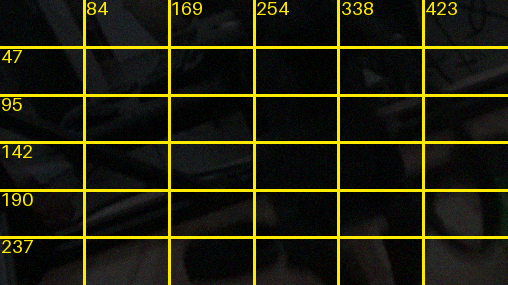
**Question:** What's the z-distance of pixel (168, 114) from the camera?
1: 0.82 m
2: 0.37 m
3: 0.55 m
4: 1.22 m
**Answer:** 4

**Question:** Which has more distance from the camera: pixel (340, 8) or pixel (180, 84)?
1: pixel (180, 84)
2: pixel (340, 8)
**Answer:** 1

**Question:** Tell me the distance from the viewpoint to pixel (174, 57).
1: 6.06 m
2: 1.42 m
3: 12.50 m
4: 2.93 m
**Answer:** 2

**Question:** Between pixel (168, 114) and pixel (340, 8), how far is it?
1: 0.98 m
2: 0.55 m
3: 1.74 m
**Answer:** 1

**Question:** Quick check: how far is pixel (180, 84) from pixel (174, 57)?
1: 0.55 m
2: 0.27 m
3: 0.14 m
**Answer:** 3

